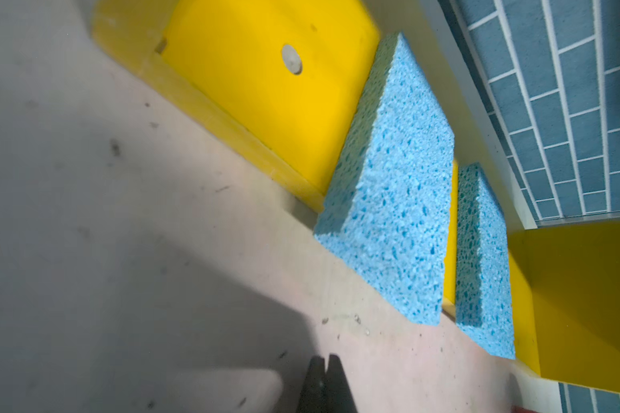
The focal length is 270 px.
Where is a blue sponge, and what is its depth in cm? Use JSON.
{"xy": [382, 221], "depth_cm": 10.0}
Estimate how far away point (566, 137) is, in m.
0.472
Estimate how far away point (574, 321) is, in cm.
34.7
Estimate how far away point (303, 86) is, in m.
0.102
